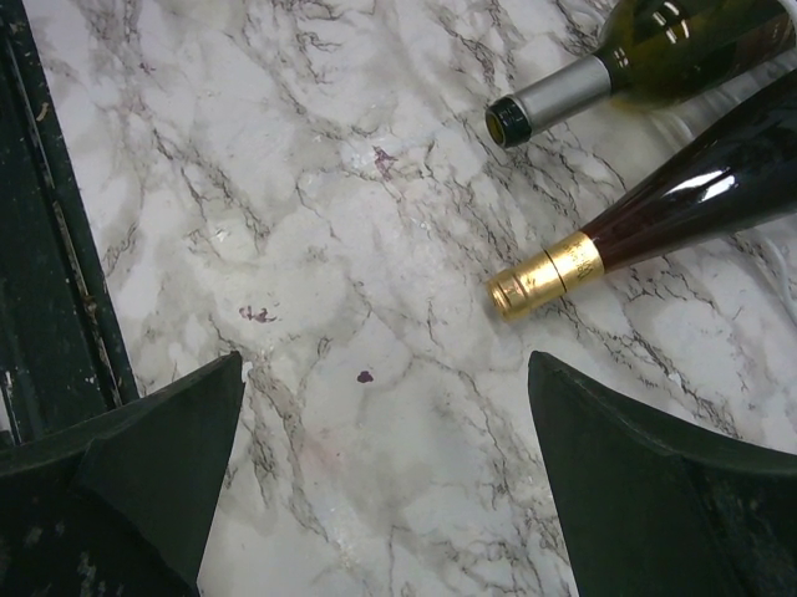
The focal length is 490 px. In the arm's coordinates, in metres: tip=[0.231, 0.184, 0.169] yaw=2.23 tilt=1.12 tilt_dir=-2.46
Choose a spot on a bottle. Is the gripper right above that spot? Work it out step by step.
Bottle: at (668, 50)
Going straight down, the gripper lands at: (409, 397)
Gap right in the picture ~ 0.150 m
Gap up in the picture ~ 0.184 m
Picture right, in the arm's axes = (cos(yaw), sin(yaw)) = (cos(2.23), sin(2.23)) = (-0.612, 0.790)
Picture up, in the arm's axes = (-sin(yaw), cos(yaw)) = (-0.790, -0.612)
Move = gap right * picture right + gap up * picture up = 0.150 * (-0.612, 0.790) + 0.184 * (-0.790, -0.612) = (-0.237, 0.006) m
New position = tip + move = (0.231, 0.184) + (-0.237, 0.006) = (-0.006, 0.190) m
Distance to move = sqrt((-0.237)**2 + 0.006**2) = 0.237 m
Lined up (within 0.02 m)? 0.237 >= 0.02, so no
